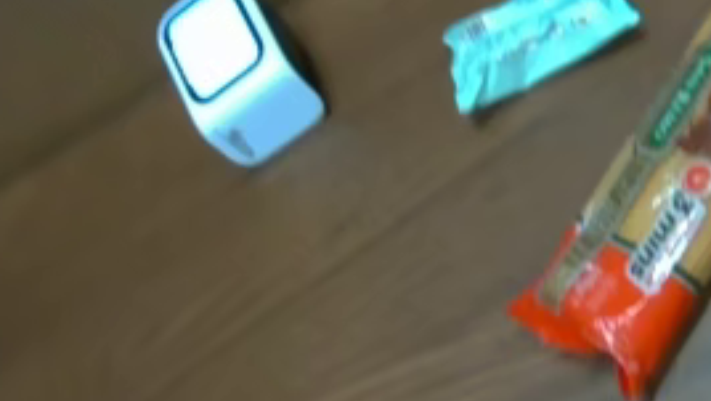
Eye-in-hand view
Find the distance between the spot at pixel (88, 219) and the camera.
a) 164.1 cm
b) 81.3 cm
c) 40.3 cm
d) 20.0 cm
b
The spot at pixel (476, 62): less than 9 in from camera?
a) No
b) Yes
a
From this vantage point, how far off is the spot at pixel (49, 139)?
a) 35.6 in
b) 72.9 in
a
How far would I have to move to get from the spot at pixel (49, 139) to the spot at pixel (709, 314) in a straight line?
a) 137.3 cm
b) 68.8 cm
b
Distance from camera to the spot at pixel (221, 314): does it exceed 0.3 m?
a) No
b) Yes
b
